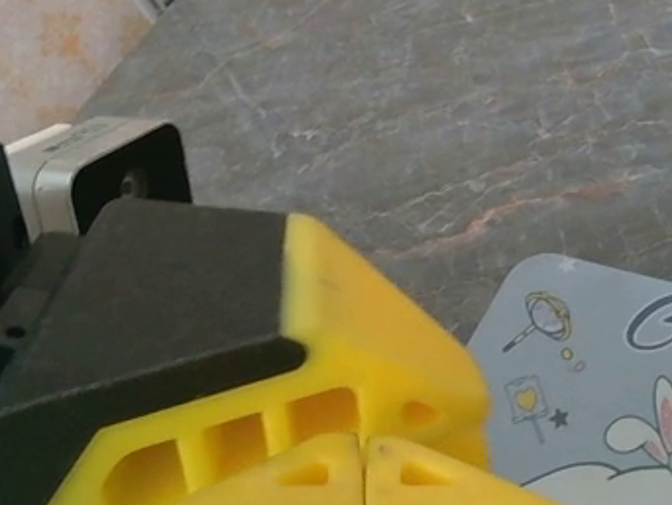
(1) How far off is the spot at pixel <362, 366> from whoever took this picture? Give it in mm. Reply in plain English.
Solution: The spot at pixel <362, 366> has a depth from the camera of 97 mm.
(2) What's the range from the camera to the spot at pixel <413, 42>? Give it in mm. Reply in plain English.
Solution: Measured from the camera, the spot at pixel <413, 42> is 530 mm away.
(3) Checking: how far is the spot at pixel <111, 187> from my camera right now? Give it in mm. Reply in plain English.
Solution: The spot at pixel <111, 187> appears at a camera distance of 175 mm.
(4) What's the camera depth reading for the spot at pixel <173, 162>? Give it in mm. Reply in plain English.
Solution: The spot at pixel <173, 162> lies at roughly 193 mm from the camera.
